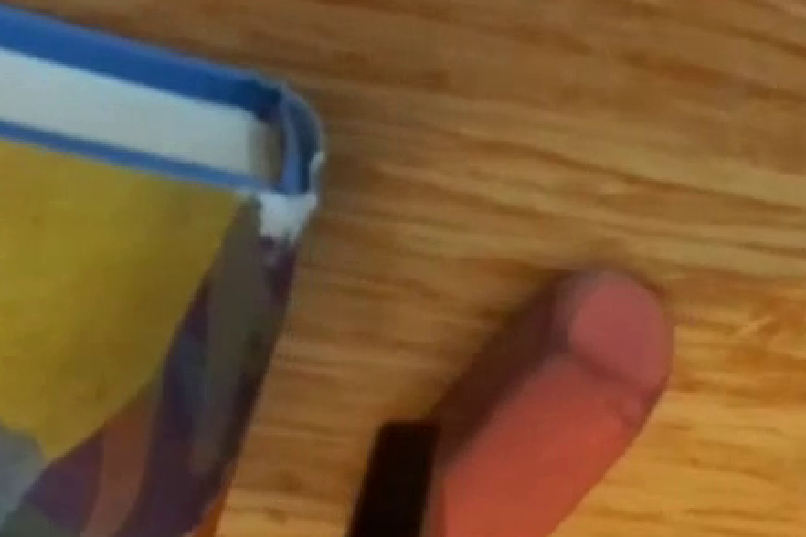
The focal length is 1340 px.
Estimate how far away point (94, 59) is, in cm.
14.2
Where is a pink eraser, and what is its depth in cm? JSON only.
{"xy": [552, 442], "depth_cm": 17.1}
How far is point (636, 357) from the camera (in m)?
0.171
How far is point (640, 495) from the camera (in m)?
0.198
